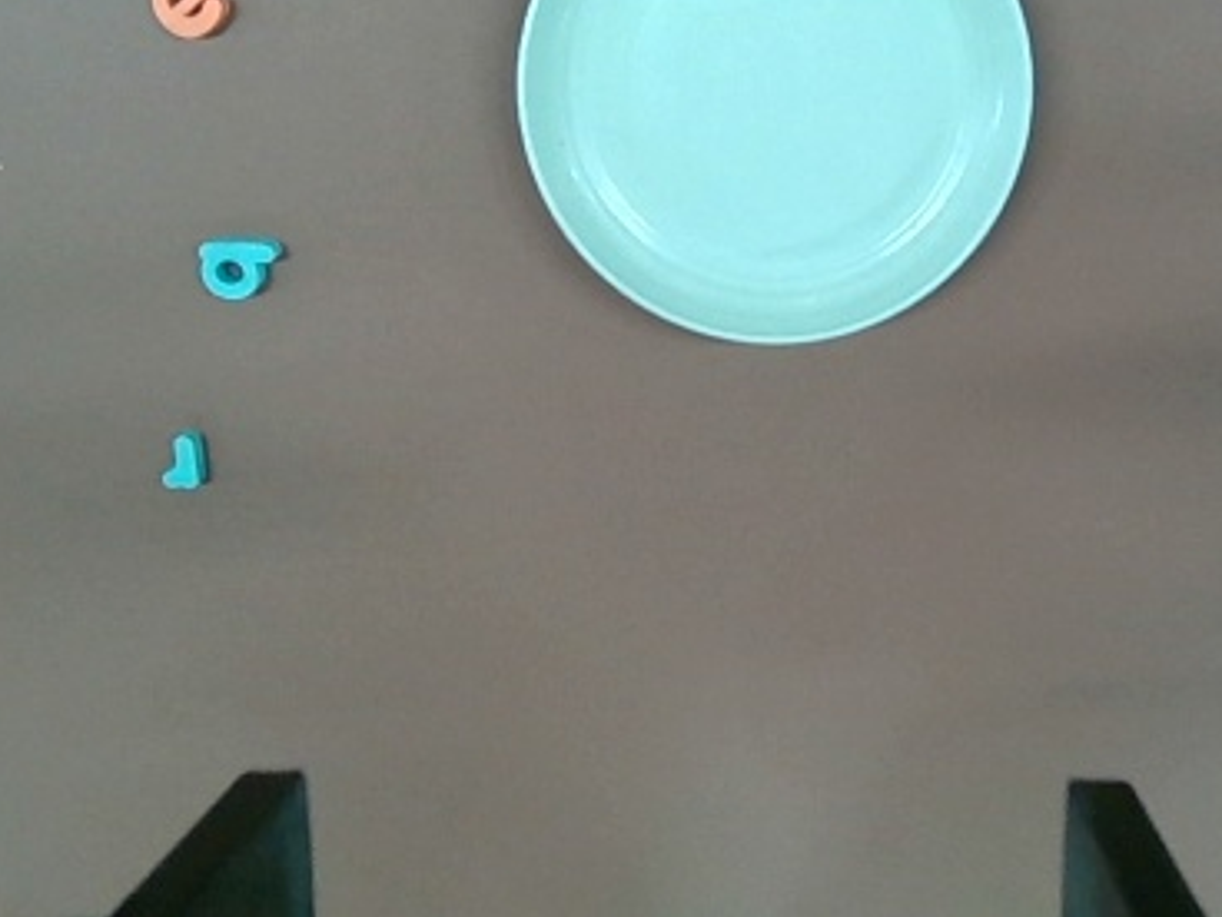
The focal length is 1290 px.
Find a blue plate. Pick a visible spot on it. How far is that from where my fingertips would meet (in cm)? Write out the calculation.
Where the fingertips would meet: pixel (700, 808), depth ≈ 16.4 cm
Blue plate: pixel (772, 51), depth ≈ 51.3 cm
Ahead = object depth − fingertip depth = 51.3 − 16.4 = 34.9 cm
Right of the fingertips ≈ 0.5 cm
Down from the fingertips ≈ -17.5 cm
Distance = √(ahead² + right² + down²) = √(34.9² + 0.5² + (-17.5)²) = 39.0 cm
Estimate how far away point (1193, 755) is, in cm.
62.5
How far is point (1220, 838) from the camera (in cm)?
64.0
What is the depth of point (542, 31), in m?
0.492
